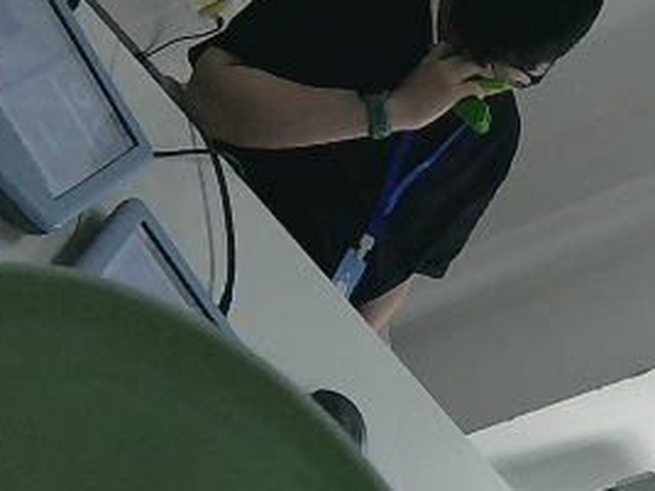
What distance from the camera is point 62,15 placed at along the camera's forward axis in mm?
1011

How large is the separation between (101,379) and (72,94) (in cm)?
81.3

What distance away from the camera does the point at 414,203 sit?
5.341 feet

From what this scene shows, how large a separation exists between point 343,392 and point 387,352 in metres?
0.173

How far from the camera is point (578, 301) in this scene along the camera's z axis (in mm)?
2596

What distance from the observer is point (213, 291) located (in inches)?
44.05

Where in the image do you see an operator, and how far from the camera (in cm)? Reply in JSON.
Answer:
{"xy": [402, 76], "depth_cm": 144.9}

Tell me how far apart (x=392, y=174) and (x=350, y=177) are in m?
0.061

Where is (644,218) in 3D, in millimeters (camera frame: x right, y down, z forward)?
(727, -63, 2557)

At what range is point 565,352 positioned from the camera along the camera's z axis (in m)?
2.549

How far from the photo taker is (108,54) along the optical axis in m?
1.123

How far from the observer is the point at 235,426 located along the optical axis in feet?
0.653

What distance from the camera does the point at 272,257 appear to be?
1.259 meters

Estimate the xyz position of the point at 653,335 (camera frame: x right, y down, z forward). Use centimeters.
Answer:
(72.2, 20.0, 245.3)
